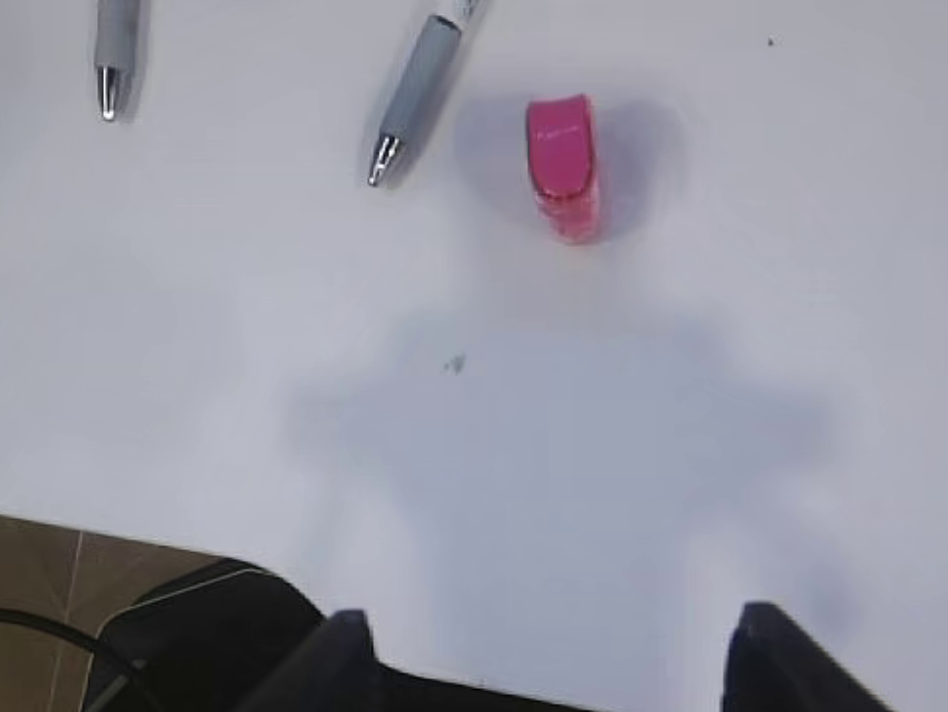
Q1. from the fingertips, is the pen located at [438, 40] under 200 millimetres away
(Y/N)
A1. N.

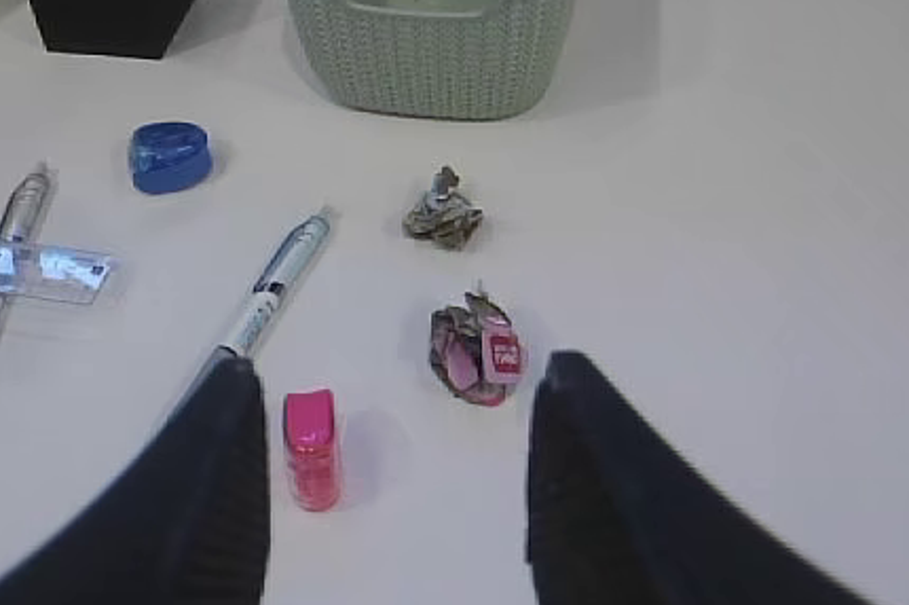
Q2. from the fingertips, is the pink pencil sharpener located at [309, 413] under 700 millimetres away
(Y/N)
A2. Y.

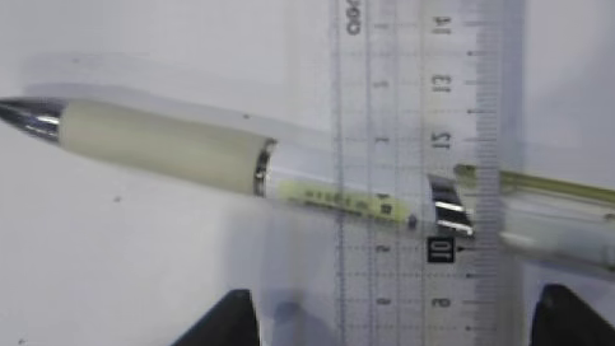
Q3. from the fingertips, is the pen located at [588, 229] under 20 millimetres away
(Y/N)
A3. N.

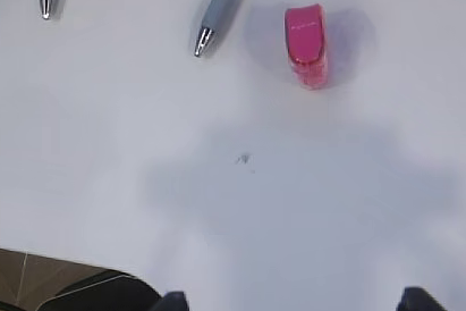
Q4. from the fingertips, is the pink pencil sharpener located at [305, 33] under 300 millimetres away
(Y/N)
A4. Y.

